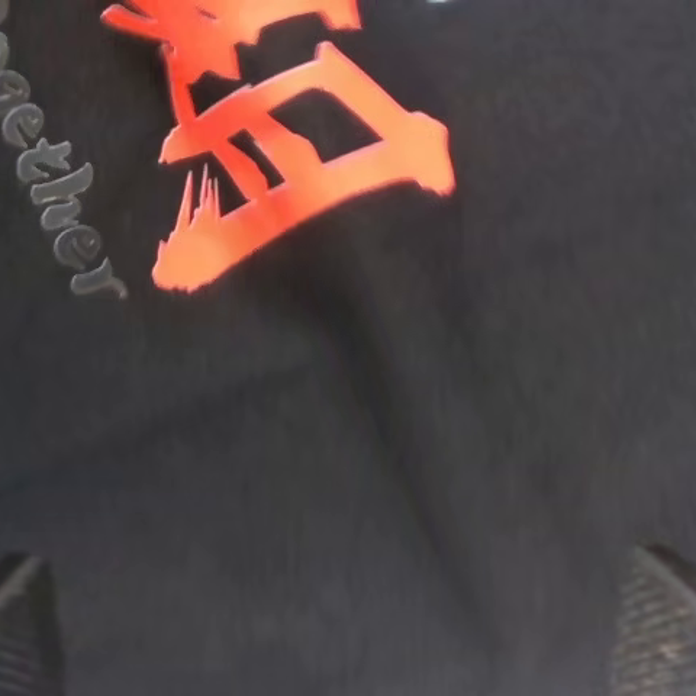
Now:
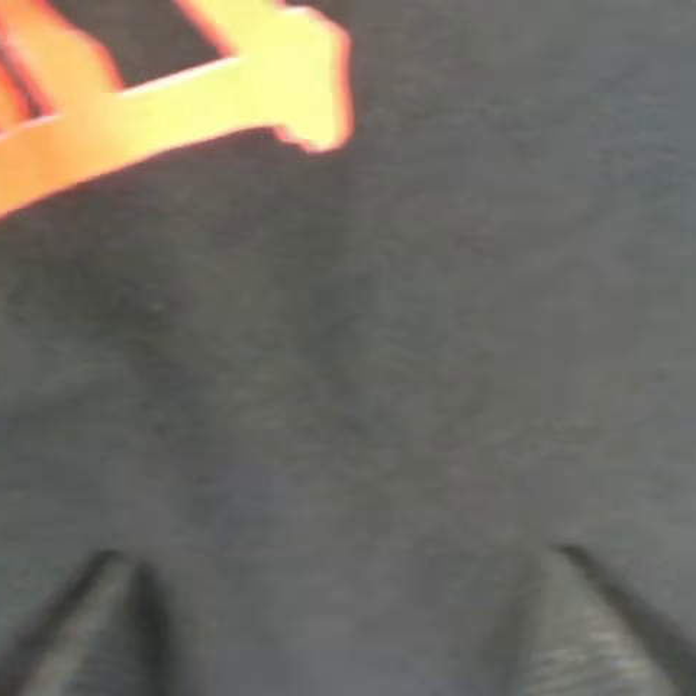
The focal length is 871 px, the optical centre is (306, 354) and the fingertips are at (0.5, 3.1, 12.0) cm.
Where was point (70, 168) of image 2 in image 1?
[293, 215]
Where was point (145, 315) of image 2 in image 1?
[341, 305]
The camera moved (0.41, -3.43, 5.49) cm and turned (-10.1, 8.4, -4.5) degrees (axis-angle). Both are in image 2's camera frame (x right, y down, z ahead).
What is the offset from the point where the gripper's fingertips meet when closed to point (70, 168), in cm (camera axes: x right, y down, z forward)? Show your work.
Match in image 1: (293, 215)
Lens distortion: small
With the camera's turn undone = (293, 215) rotated by (10.1, -8.4, 4.5) degrees = (178, 42)
Disparity in y = 42 - 168 = -126 px
Pixels from centre = 42 - 354 = -312 px
Depth = (focal length * move down - pixels from centre * move ahead) / disparity = (871 * (-3.43) - (-312) * 5.49) / (-126) = (-2987.53 - (-1712.88)) / (-126) = -1274.65 / (-126) = 10.1 cm
Right of the camera = (x - centre x) * depth / focal length = (70 - 306) * 10.1 / 871 = -2.7 cm
Down from the camera = (y - centre y) * depth / focal length = (168 - 354) * 10.1 / 871 = -2.2 cm
Offset = (right, down, depth) - fingertips = (-2.7, -2.2, 10.1) - (0.5, 3.1, 12.0) = (-3.2, -5.3, -1.9) cm
Between the fingers? no
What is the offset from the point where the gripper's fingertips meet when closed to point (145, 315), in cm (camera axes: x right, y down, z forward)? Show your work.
Match in image 1: (341, 305)
Lens distortion: small
With the camera's turn undone = (341, 305) rotated by (10.1, -8.4, 4.5) degrees = (222, 145)
Disparity in y = 145 - 315 = -170 px
Pixels from centre = 145 - 354 = -209 px
Depth = (focal length * move down - pixels from centre * move ahead) / disparity = (871 * (-3.43) - (-209) * 5.49) / (-170) = (-2987.53 - (-1147.41)) / (-170) = -1840.12 / (-170) = 10.8 cm
Right of the camera = (x - centre x) * depth / focal length = (145 - 306) * 10.8 / 871 = -2.0 cm
Down from the camera = (y - centre y) * depth / focal length = (315 - 354) * 10.8 / 871 = -0.5 cm
Offset = (right, down, depth) - fingertips = (-2.0, -0.5, 10.8) - (0.5, 3.1, 12.0) = (-2.5, -3.6, -1.2) cm
Between the fingers? no
